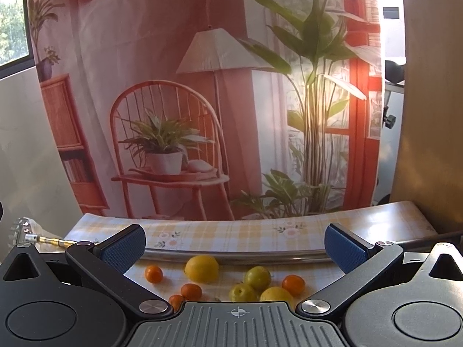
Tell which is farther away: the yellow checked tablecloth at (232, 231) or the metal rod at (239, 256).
the yellow checked tablecloth

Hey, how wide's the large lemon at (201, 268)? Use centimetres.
6 cm

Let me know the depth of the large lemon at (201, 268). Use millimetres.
471 mm

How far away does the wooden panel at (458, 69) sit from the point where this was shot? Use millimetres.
419 mm

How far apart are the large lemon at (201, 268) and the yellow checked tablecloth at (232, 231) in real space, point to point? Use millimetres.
169 mm

